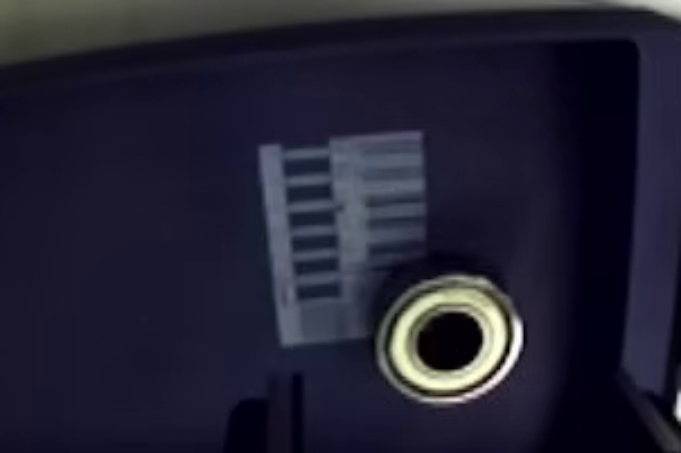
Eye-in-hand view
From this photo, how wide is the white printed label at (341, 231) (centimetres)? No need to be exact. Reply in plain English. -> The width of the white printed label at (341, 231) is 4 cm.
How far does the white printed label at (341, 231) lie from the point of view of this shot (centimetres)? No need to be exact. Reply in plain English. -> The camera is separated from the white printed label at (341, 231) by 19 cm.
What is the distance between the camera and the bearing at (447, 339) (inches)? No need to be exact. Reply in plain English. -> Relative to the camera, the bearing at (447, 339) sits at a depth of 8 in.
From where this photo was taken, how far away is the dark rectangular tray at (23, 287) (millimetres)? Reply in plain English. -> The dark rectangular tray at (23, 287) sits 201 mm from the camera.
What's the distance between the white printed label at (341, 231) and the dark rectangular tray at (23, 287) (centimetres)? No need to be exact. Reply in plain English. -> The dark rectangular tray at (23, 287) lies at a distance from the white printed label at (341, 231) of about 8 cm.
